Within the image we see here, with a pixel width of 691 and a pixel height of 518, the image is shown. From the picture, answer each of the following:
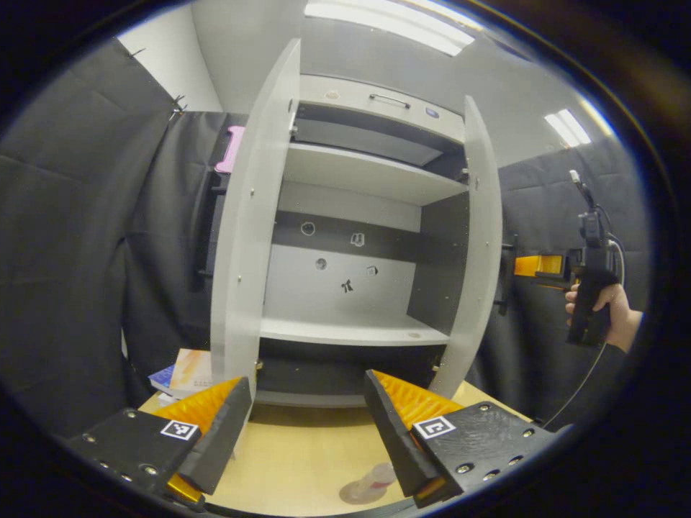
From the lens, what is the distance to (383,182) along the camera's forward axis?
2.124 feet

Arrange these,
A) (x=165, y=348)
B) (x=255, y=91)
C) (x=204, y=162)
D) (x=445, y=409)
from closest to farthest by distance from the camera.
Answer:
(x=445, y=409), (x=165, y=348), (x=204, y=162), (x=255, y=91)

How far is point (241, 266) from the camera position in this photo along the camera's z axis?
223 mm

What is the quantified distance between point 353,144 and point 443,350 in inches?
30.40

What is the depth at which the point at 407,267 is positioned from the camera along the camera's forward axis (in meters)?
0.824

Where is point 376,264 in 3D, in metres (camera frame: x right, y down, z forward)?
(0.107, 0.021, 0.793)

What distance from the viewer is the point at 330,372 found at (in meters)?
0.636

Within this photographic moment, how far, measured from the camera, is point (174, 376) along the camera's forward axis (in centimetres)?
42.8

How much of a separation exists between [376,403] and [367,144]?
2.597 feet

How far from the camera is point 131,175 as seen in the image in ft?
1.874

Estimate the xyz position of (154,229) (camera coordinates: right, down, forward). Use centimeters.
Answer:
(-76.4, -14.3, 69.1)

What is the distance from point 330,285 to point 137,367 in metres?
0.960

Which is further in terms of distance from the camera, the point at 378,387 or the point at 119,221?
the point at 119,221

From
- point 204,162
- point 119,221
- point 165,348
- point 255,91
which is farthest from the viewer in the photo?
point 255,91

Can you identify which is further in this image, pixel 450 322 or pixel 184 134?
pixel 184 134

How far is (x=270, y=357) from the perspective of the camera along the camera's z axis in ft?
2.158

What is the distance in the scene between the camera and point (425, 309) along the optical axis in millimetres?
708

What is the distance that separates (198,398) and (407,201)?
0.843 meters

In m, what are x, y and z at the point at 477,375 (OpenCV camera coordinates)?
(0.667, 0.604, 0.833)

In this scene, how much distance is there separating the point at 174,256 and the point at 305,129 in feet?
2.440

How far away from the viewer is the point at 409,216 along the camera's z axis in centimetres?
82.7

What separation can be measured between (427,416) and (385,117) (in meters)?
0.683

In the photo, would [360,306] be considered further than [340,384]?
Yes
